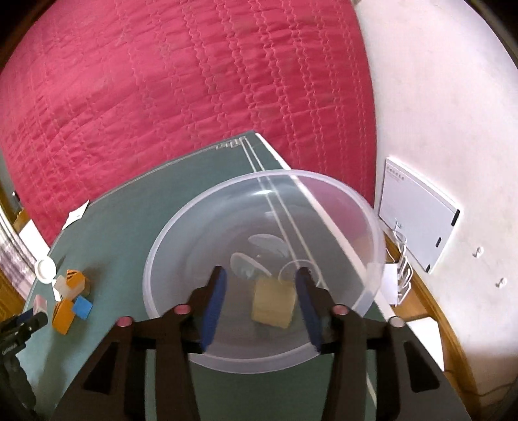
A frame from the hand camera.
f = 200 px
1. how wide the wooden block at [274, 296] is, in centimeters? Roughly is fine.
3cm
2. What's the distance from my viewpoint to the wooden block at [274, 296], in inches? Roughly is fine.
5in
